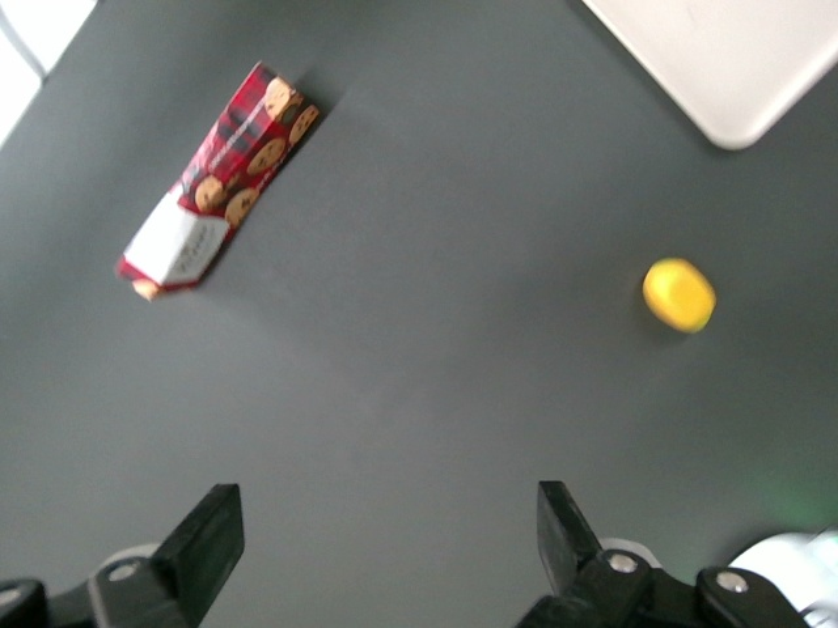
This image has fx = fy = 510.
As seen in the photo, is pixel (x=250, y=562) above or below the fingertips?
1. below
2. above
1.
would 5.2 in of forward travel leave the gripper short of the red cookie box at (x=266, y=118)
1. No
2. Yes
2.
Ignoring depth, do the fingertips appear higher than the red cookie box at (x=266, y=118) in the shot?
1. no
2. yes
1.
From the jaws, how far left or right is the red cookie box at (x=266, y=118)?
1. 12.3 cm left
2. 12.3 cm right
1.
